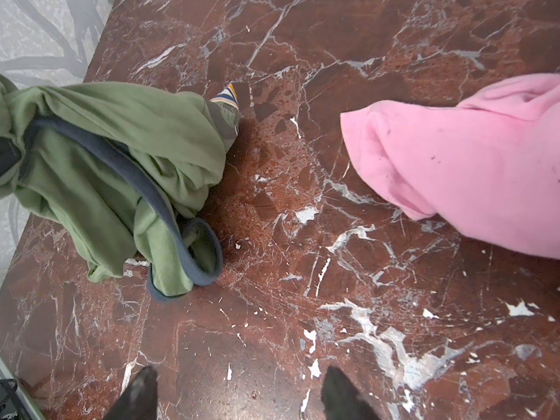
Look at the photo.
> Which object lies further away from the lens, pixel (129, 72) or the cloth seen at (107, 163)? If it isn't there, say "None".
Pixel (129, 72)
